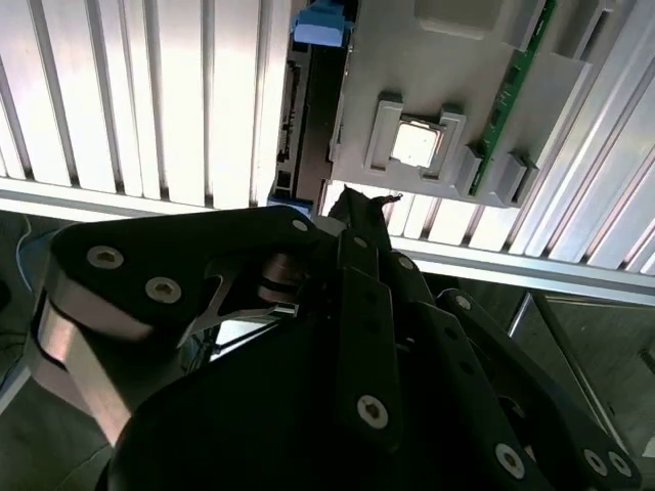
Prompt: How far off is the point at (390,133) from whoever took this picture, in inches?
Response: ~11.9 inches

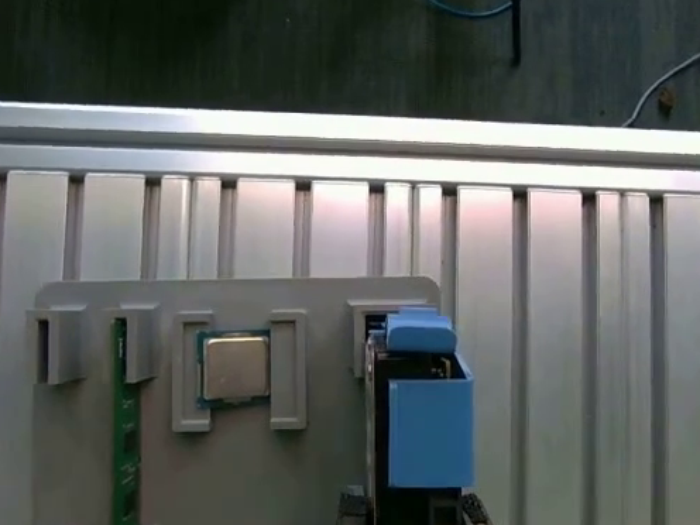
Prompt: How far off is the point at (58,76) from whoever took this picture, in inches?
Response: ~45.1 inches

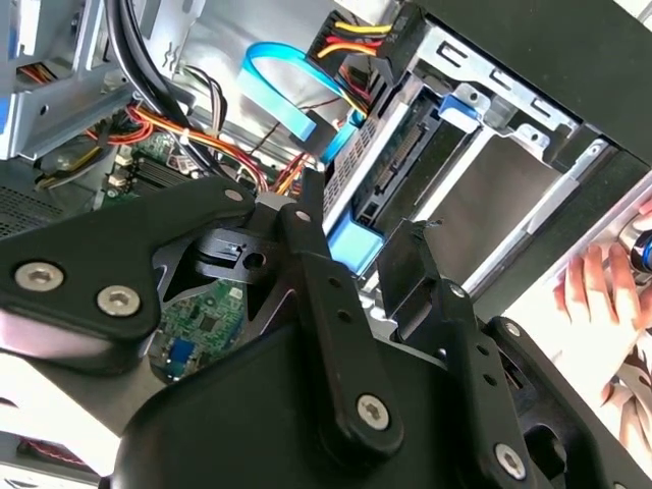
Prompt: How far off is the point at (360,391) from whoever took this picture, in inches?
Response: ~2.6 inches

